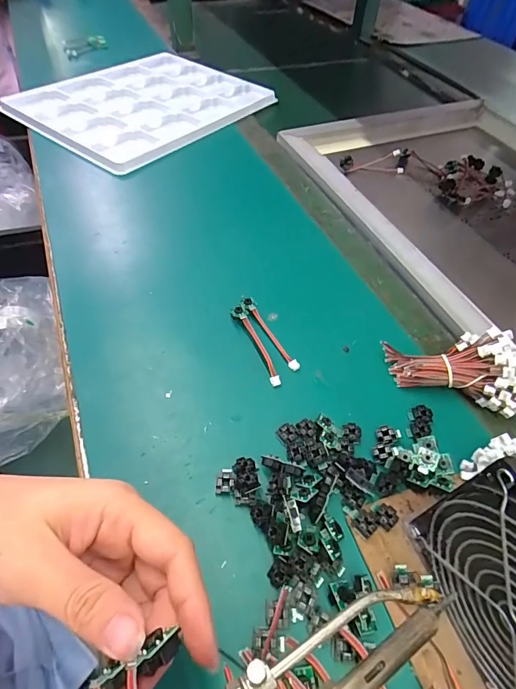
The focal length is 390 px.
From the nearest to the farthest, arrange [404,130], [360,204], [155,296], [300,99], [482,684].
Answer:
[482,684] < [155,296] < [360,204] < [404,130] < [300,99]

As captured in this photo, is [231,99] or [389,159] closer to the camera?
[389,159]

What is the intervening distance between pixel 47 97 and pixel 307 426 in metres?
0.687

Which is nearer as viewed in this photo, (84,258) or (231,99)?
(84,258)

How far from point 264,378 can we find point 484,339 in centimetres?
18.6

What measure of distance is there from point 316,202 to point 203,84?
0.407m

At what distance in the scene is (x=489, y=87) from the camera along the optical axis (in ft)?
3.981

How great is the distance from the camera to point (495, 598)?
0.655ft

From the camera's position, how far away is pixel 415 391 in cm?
34.4

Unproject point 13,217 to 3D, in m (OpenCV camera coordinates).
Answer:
(-0.502, -0.260, 0.808)

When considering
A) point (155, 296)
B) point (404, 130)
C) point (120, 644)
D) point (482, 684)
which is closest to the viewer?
point (120, 644)

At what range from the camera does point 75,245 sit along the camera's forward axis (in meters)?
0.439

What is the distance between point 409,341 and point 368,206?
0.668ft

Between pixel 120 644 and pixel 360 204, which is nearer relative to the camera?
pixel 120 644

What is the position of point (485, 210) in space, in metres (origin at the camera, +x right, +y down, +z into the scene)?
(0.312, -0.183, 0.540)

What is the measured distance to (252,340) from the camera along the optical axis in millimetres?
367

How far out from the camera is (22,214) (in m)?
0.814

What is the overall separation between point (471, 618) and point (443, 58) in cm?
134.0

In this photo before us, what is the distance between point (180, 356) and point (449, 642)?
27.3 cm

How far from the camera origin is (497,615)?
20.0cm

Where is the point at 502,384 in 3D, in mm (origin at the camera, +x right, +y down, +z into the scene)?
(192, 31, 310)

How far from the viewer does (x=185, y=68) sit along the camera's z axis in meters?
0.791

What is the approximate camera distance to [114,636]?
0.140m
